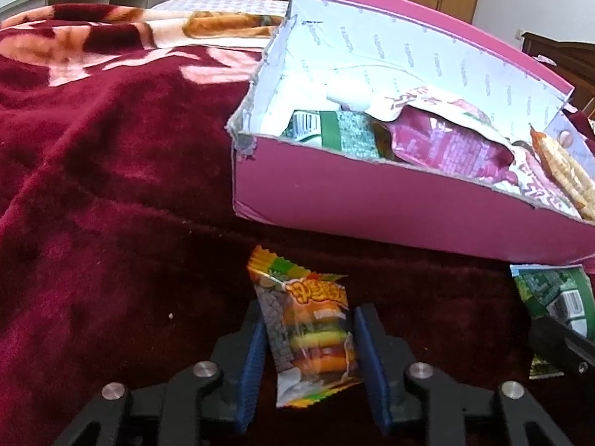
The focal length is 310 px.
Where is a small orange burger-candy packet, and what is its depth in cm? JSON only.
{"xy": [303, 306], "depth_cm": 10.3}
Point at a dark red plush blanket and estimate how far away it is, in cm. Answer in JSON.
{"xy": [83, 249], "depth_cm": 10.4}
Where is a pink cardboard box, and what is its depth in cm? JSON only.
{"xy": [342, 36], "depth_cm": 21.1}
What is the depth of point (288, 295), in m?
0.104
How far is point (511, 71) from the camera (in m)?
0.207
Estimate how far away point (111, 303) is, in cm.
9.7
